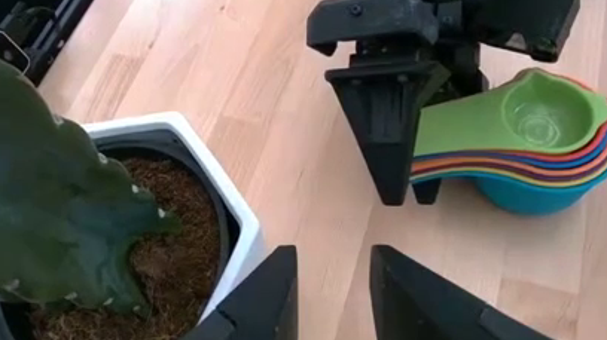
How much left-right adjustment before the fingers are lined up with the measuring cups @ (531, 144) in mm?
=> Right: 126 millimeters
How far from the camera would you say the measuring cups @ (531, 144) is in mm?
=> 274 millimeters
